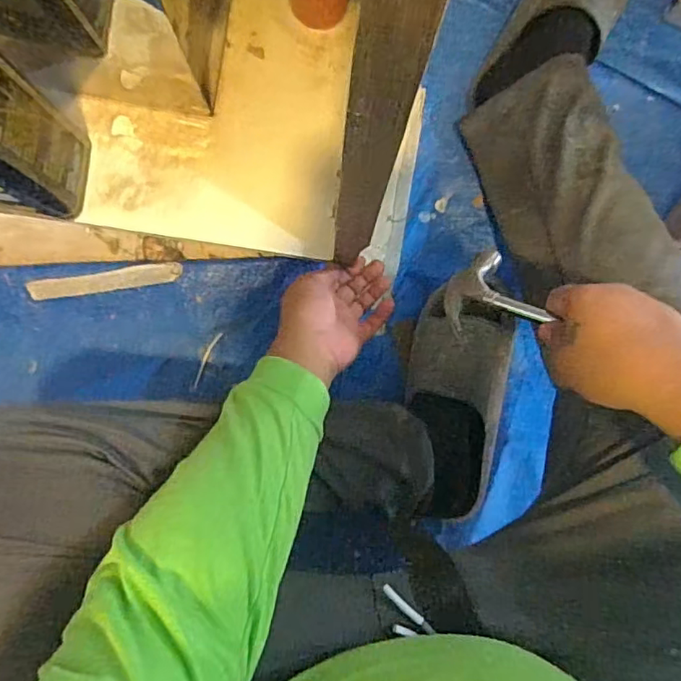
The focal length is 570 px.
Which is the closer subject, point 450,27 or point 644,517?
point 644,517

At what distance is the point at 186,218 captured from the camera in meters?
0.58

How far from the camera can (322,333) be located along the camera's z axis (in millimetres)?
510

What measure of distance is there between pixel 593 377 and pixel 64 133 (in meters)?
0.48

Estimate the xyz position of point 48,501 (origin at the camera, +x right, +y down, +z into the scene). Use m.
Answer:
(-0.193, 0.107, 0.394)

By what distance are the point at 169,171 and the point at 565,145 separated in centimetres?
40.1

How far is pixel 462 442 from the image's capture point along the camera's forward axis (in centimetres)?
60.5

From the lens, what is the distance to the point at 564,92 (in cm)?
58.7

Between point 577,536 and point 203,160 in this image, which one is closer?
point 577,536

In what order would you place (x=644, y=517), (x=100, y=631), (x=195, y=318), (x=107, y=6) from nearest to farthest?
(x=100, y=631) < (x=644, y=517) < (x=107, y=6) < (x=195, y=318)

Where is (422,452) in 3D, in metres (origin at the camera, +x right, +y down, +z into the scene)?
(0.082, 0.111, 0.560)

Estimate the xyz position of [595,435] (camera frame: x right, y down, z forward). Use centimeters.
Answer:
(21.9, 8.2, 47.1)

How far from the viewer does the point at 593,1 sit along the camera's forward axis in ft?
2.01

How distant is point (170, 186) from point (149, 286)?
137 millimetres

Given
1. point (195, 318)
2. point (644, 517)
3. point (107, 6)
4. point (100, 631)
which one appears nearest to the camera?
point (100, 631)

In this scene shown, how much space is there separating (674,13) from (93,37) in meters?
0.69

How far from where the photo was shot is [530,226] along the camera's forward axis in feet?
1.91

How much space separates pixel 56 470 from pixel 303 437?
0.17 meters

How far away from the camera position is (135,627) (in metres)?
0.29

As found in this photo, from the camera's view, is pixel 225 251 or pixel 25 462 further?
pixel 225 251

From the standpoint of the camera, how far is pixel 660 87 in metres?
0.71

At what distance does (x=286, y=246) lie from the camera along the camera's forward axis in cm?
57.7

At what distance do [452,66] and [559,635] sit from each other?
2.065ft
